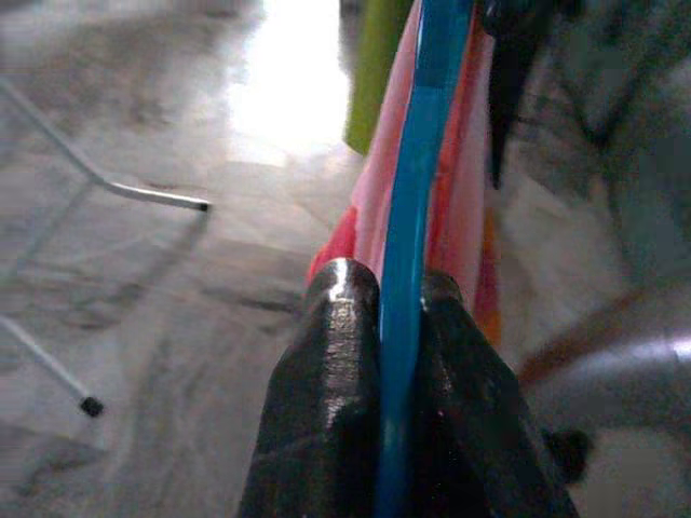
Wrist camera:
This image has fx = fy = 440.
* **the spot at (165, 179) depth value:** 107 cm.
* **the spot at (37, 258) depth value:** 90 cm.
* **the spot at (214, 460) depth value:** 70 cm.
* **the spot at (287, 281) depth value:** 91 cm.
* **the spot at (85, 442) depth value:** 70 cm.
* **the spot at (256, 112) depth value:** 127 cm.
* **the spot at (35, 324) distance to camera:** 83 cm.
